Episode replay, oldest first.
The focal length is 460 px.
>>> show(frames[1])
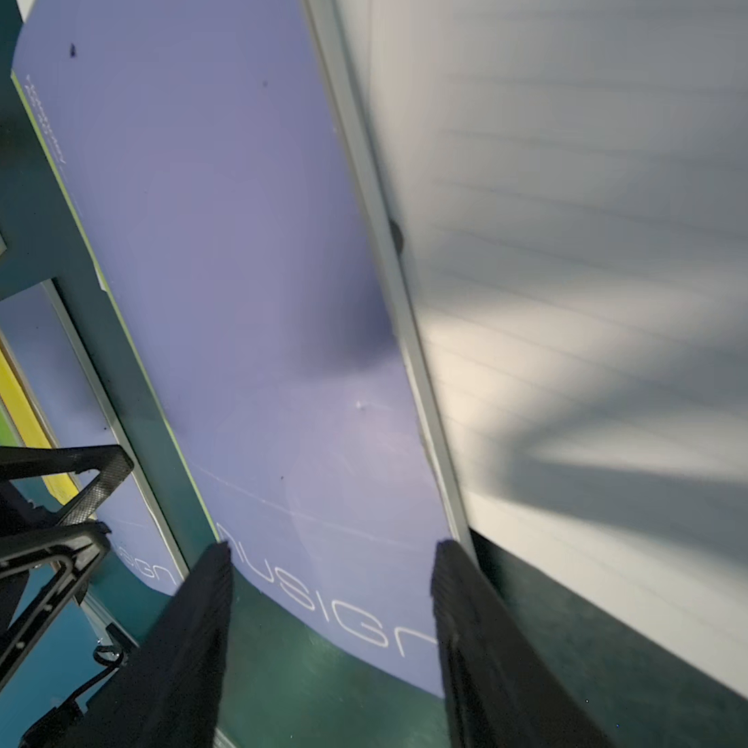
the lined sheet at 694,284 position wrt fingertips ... Right: 5.3 cm, up: 6.3 cm, back: 0.1 cm.
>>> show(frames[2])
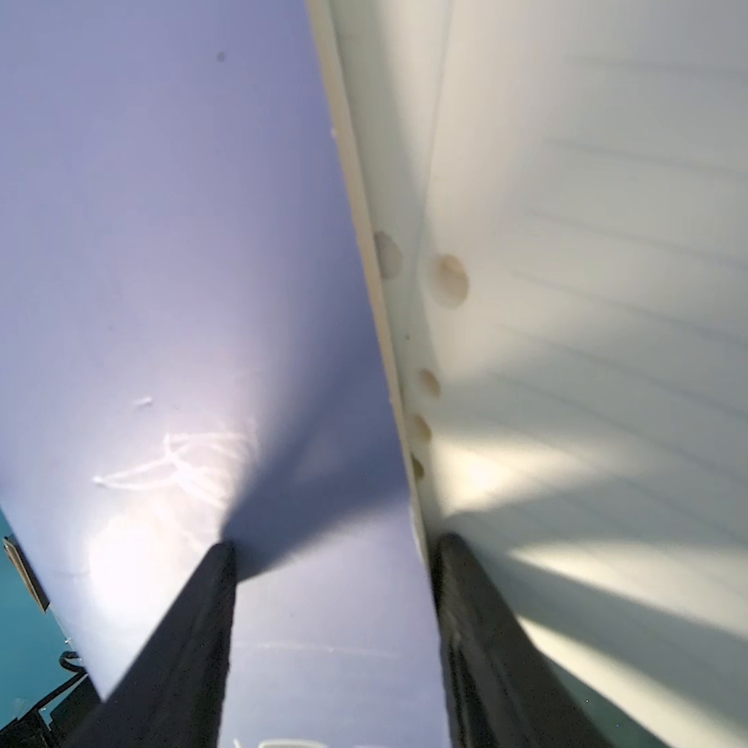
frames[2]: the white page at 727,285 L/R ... Right.
